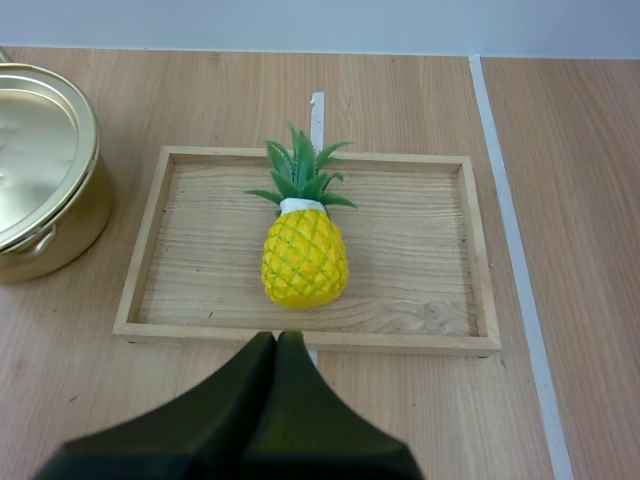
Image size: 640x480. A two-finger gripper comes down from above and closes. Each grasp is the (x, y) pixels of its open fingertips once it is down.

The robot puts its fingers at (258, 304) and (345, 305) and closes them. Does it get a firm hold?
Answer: No

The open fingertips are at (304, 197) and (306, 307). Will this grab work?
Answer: No

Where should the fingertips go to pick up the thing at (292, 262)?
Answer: [[263, 220], [352, 224]]

